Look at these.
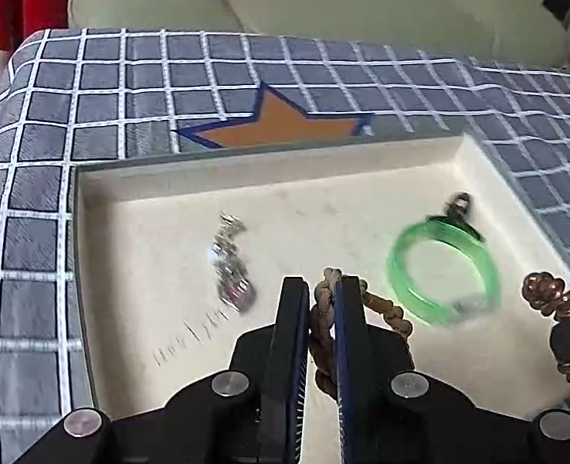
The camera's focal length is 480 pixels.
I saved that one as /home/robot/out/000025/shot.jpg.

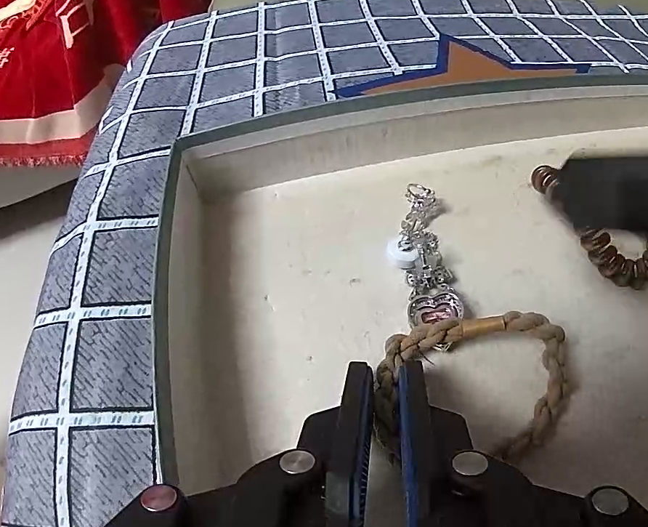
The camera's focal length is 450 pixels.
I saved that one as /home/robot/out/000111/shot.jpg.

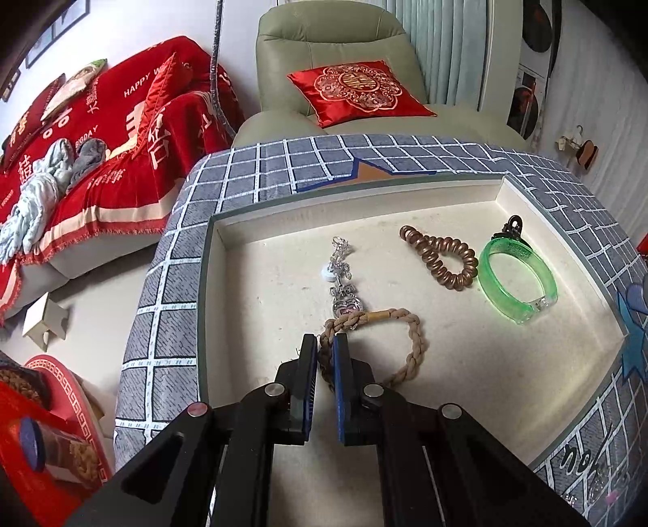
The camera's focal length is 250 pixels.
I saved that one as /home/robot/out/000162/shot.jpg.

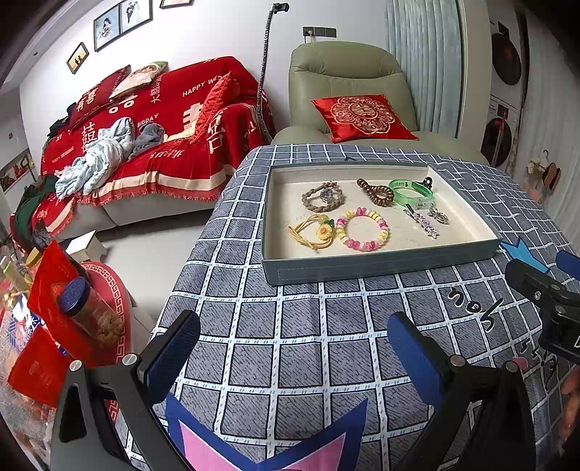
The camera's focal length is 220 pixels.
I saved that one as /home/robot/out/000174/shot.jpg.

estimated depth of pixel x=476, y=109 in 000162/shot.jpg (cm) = 83
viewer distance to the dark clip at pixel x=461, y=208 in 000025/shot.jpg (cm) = 32
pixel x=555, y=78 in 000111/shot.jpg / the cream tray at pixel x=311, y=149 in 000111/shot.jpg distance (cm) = 11
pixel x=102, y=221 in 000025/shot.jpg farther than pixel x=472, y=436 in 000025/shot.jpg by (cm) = 21
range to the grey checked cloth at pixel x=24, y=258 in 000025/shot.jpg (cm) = 25
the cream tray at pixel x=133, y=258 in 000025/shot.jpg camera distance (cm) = 27
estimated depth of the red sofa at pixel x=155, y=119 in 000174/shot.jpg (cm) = 118
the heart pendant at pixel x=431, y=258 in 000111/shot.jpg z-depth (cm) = 15
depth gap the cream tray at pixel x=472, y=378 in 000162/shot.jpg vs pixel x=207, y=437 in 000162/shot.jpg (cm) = 6
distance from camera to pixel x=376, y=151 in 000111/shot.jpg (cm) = 18
